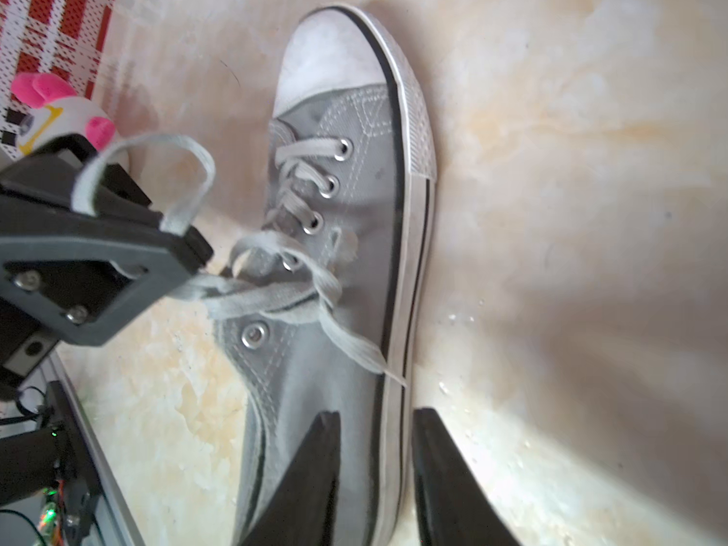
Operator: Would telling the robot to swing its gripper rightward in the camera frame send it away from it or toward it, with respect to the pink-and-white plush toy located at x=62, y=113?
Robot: Away from it.
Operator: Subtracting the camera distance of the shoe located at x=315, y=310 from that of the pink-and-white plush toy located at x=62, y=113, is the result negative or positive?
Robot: Positive.
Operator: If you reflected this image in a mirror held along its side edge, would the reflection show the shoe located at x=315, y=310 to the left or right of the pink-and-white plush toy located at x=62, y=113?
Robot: Left.
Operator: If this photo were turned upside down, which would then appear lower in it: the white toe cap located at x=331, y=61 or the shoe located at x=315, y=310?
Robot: The white toe cap.
